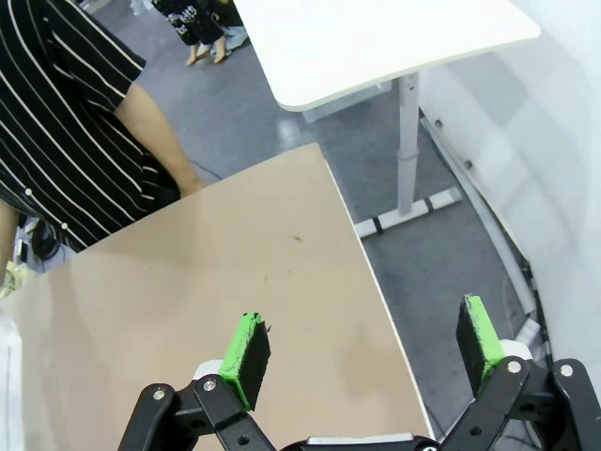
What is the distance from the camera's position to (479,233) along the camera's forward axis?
3.914 ft

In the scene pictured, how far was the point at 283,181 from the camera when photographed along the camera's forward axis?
498mm

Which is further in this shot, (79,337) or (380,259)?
(380,259)

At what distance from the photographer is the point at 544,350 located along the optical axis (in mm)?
896

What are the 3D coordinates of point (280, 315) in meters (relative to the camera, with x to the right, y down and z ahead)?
(-0.019, 0.097, 0.410)

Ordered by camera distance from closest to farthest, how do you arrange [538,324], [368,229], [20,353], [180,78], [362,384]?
1. [362,384]
2. [20,353]
3. [538,324]
4. [368,229]
5. [180,78]

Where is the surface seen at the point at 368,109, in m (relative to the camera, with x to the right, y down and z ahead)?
(0.384, -0.665, 1.695)

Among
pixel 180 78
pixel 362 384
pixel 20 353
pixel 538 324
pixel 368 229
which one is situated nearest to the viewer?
pixel 362 384

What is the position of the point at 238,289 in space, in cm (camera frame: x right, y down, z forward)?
(-7.4, 7.0, 43.9)

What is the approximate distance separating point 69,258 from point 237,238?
1.169 ft

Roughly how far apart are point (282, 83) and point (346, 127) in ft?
3.751

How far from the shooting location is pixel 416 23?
2.038 ft

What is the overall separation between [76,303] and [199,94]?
198.7 cm

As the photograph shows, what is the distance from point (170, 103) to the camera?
7.176ft

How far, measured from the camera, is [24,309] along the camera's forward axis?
53.4cm

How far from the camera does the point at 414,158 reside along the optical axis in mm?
1034

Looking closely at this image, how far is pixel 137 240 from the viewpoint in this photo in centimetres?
52.2

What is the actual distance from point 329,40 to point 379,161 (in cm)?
94.9

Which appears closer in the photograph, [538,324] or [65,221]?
[65,221]

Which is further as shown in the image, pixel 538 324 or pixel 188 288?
pixel 538 324

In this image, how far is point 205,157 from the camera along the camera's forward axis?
1.842m

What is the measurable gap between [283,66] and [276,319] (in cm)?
48.5

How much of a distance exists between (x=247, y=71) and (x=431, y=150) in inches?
54.02
